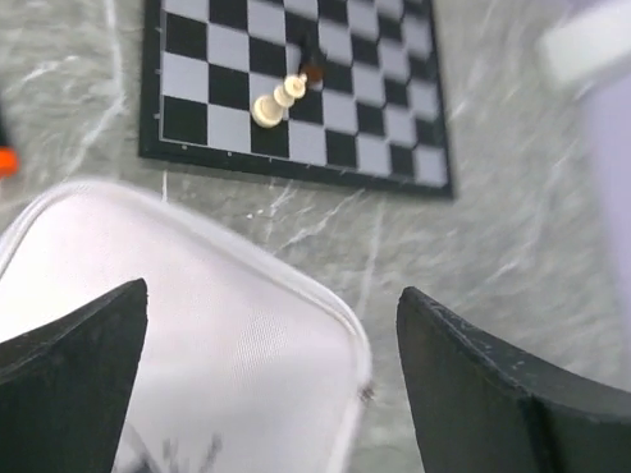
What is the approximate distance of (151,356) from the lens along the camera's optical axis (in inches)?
9.85

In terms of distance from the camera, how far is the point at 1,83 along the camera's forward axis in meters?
0.324

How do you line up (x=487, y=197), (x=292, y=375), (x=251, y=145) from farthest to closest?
(x=487, y=197) > (x=251, y=145) > (x=292, y=375)

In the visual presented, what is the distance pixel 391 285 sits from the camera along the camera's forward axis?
0.470 m

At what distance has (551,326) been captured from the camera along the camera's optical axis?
1.926 feet

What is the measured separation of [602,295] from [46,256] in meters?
0.657

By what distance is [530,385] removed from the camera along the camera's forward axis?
0.079 meters

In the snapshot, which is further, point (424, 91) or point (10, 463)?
point (424, 91)

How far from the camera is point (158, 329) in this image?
0.255m

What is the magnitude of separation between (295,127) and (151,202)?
7.28 inches

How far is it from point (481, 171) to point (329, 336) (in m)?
0.345

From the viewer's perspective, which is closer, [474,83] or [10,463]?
[10,463]

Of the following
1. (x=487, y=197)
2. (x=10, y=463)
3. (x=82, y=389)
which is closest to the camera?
(x=10, y=463)

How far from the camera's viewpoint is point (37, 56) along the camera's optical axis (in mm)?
340

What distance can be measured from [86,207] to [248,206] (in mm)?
170

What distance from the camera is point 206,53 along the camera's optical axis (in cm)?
38.9

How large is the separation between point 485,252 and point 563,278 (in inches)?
5.46

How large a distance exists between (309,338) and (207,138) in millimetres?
171

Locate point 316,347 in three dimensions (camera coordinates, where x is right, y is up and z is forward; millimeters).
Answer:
(1, -68, 309)

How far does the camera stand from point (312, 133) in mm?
430

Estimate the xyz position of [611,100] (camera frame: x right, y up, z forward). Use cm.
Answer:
(41.9, 19.3, 72.4)

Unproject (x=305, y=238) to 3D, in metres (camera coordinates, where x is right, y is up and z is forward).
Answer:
(-0.009, -0.002, 0.429)

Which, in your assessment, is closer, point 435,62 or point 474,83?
point 435,62
